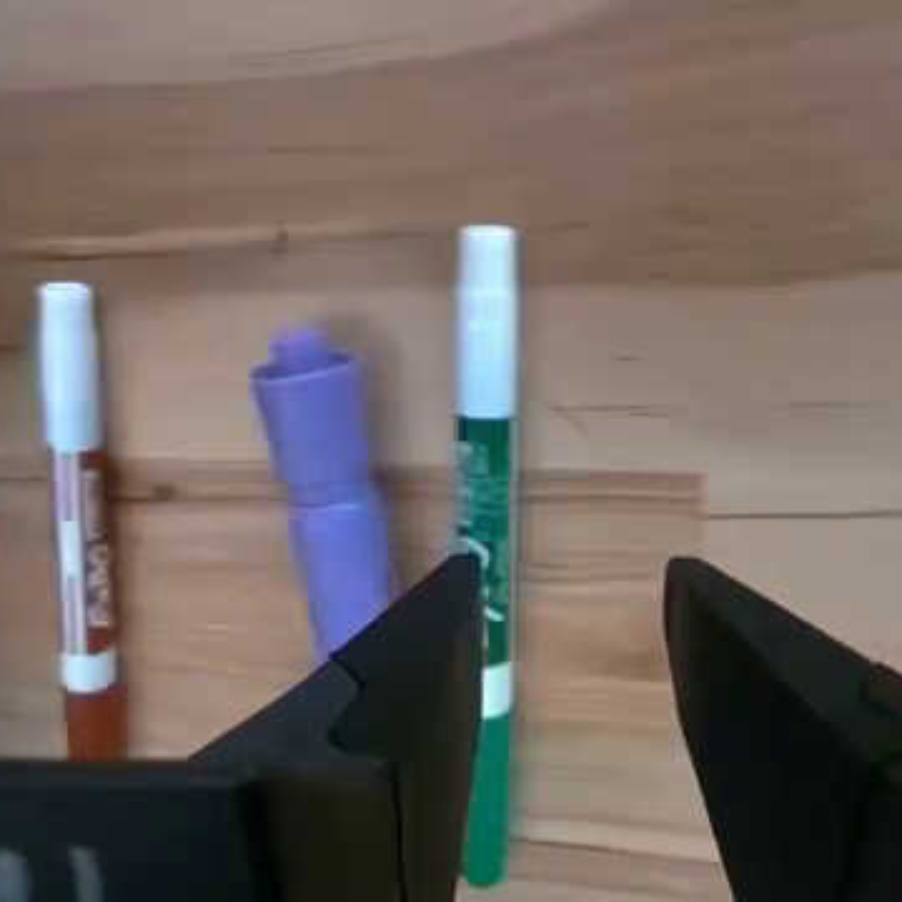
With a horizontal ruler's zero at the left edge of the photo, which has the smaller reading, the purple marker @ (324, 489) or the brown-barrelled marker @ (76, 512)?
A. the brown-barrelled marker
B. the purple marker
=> A
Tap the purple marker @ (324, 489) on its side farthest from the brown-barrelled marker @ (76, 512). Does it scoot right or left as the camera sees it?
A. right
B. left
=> B
